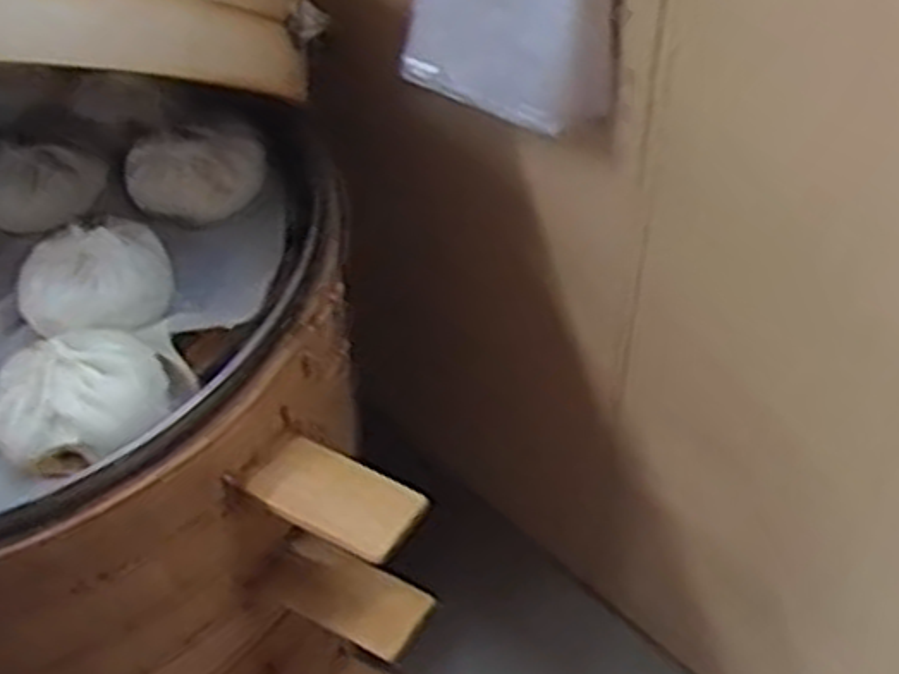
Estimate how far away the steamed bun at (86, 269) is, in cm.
69.8
